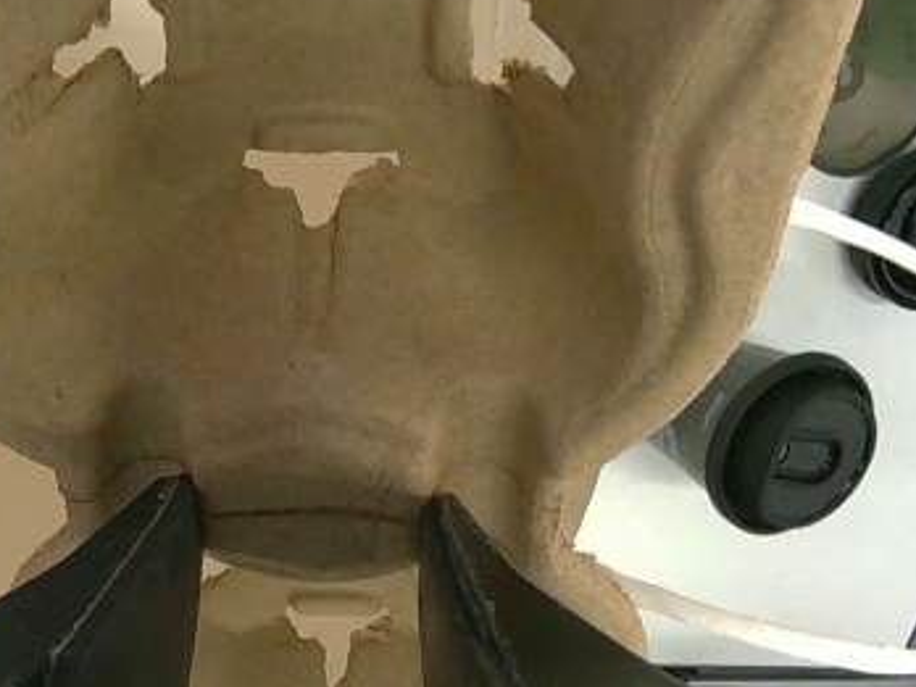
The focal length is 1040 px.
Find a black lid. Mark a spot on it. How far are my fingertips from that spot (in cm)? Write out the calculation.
Where the fingertips would meet: at (307, 510), depth ≈ 14.9 cm
Black lid: at (796, 438), depth ≈ 46.7 cm
Ahead = object depth − fingertip depth = 46.7 − 14.9 = 31.8 cm
Right of the fingertips ≈ 21.1 cm
Down from the fingertips ≈ 0.4 cm
Distance = √(ahead² + right² + down²) = √(31.8² + 21.1² + 0.4²) = 38.2 cm
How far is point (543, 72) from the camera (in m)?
0.132
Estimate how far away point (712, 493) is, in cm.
48.3
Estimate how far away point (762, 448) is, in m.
0.465
